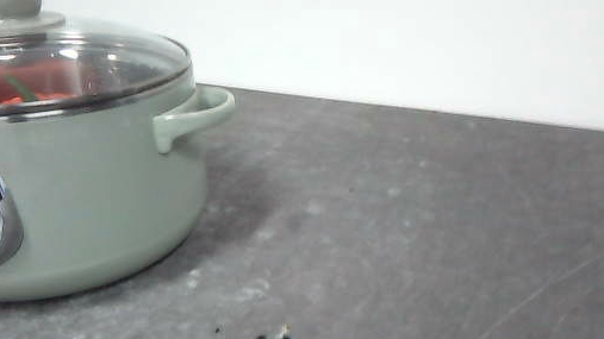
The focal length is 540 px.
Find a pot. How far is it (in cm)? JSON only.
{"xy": [62, 200], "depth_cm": 31.5}
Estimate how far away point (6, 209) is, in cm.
30.4
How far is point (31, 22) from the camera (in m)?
0.351
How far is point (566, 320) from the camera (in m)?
0.356
